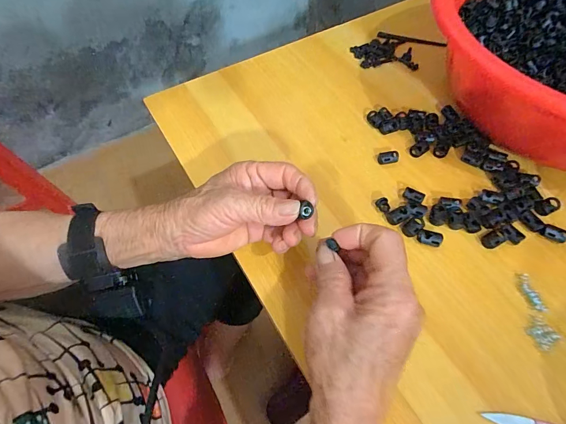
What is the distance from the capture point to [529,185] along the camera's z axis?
1.114 feet

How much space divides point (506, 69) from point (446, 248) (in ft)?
0.50

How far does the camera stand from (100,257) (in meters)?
0.29

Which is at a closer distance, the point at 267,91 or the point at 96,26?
the point at 267,91

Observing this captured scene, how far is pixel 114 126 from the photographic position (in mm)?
1031

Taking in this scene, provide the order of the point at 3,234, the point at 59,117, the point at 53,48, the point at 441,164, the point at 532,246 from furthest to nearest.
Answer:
1. the point at 59,117
2. the point at 53,48
3. the point at 441,164
4. the point at 532,246
5. the point at 3,234

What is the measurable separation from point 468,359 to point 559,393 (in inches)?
2.44

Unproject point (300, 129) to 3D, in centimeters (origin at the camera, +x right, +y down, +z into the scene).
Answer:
(2.0, -9.4, 39.5)

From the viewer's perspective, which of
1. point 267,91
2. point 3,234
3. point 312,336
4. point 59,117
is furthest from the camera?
point 59,117

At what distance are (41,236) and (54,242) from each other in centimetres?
1.1

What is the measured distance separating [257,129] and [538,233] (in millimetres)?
295

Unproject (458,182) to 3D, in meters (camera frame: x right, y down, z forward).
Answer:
(0.178, -0.030, 0.351)

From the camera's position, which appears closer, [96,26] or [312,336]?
[312,336]

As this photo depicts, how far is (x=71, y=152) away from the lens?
3.351ft

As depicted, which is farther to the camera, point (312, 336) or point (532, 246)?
point (532, 246)

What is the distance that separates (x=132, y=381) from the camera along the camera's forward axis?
29.7 centimetres

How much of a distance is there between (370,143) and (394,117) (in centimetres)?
4.5

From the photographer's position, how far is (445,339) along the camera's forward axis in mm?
272

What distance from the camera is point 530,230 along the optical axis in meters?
0.32

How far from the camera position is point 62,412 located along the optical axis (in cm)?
22.7

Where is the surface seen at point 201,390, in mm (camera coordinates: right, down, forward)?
(-109, 239, 463)

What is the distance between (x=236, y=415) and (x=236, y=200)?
0.58 meters

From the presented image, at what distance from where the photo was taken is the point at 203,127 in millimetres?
396
